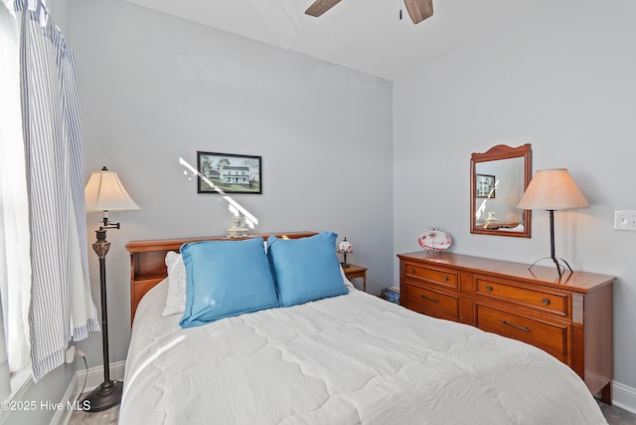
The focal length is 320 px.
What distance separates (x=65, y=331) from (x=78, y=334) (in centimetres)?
15

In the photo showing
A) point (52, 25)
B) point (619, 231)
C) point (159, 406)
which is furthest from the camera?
point (619, 231)

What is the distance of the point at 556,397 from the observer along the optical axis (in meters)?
1.18

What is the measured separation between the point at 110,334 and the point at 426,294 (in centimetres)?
258

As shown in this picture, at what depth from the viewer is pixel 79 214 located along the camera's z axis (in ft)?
6.21

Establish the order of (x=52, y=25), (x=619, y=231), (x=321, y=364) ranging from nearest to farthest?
(x=321, y=364) < (x=52, y=25) < (x=619, y=231)

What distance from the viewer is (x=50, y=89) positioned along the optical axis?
1.50m

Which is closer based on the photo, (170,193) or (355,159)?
(170,193)

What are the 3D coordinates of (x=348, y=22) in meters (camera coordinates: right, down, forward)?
(0.25, -1.60, 2.69)

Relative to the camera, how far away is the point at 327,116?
3.41m

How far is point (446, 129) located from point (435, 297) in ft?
5.49

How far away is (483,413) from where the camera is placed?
1.05m

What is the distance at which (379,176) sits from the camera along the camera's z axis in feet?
12.5

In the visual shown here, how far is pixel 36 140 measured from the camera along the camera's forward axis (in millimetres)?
1379

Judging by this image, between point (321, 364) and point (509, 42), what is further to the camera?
point (509, 42)

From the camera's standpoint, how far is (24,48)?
130cm

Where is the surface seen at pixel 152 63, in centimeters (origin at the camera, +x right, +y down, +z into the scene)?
(-130, -117, 251)

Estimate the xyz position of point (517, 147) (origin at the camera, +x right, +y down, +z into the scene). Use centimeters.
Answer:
(167, -54, 268)

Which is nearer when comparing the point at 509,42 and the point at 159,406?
the point at 159,406

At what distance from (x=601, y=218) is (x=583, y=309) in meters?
0.72

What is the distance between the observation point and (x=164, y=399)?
1.04m

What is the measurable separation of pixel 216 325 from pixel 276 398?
2.51 ft

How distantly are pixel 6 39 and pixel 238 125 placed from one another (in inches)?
65.6
